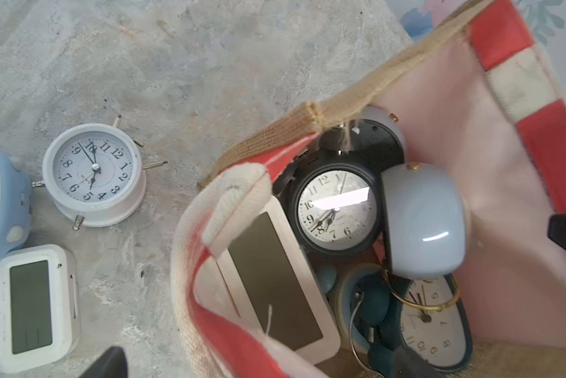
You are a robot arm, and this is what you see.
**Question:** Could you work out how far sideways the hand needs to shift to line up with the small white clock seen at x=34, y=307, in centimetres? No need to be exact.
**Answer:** About 19 centimetres to the left, I think.

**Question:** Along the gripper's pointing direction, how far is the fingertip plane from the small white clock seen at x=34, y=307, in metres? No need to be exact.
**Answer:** Looks like 0.13 metres.

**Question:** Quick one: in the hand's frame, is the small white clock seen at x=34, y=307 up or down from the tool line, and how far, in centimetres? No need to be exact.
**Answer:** Shift 12 centimetres down.

